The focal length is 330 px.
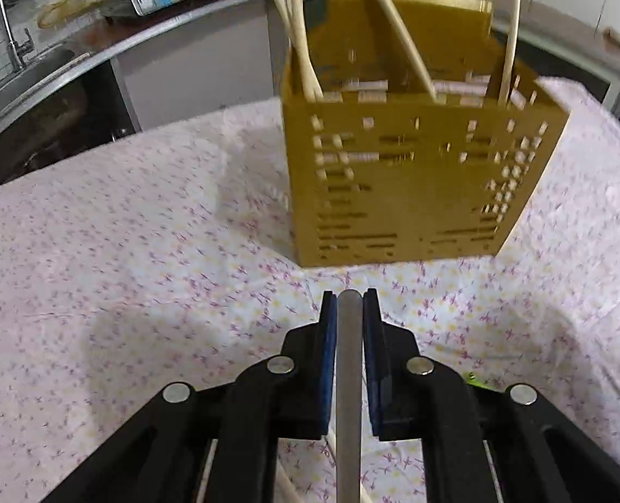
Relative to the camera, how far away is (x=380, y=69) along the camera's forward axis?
7.34 inches

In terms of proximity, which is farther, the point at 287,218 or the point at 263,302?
the point at 287,218

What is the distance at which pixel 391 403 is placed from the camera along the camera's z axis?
73 mm

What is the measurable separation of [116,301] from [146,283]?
0.094ft

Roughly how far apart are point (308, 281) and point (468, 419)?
0.172 metres

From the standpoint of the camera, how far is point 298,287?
22.4cm

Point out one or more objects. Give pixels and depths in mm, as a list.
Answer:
- tabletop (105,227): 257 mm

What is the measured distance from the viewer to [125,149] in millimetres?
320

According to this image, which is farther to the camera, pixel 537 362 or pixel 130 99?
pixel 130 99

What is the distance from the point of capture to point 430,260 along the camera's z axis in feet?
0.756

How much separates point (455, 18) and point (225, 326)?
243 millimetres

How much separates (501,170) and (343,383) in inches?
5.56

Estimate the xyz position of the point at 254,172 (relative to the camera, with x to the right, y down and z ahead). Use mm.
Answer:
(-50, -68, 287)

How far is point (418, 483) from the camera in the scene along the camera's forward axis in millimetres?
147

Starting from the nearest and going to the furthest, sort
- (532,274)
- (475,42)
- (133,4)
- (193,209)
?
(475,42), (532,274), (193,209), (133,4)

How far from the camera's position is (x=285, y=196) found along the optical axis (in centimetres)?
27.0

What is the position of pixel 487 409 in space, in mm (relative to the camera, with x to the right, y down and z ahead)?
(41, 40, 66)

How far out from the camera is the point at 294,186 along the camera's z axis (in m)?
0.172
